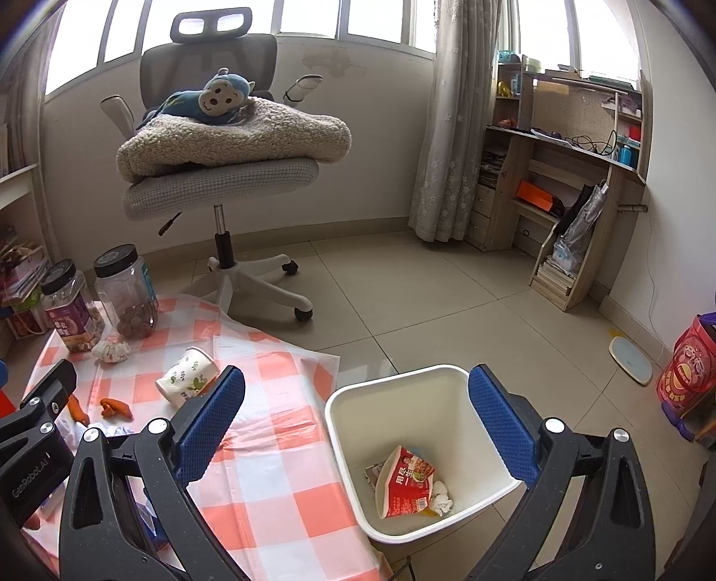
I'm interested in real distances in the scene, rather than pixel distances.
pixel column 415, row 199 / pixel column 374, row 361 distance: 1.0 meters
distance from camera to pixel column 374, row 361: 0.8 meters
farther object (pixel column 481, row 513 | pixel column 317, row 259): Pixel column 317, row 259
pixel column 415, row 199 z-depth: 1.4 meters
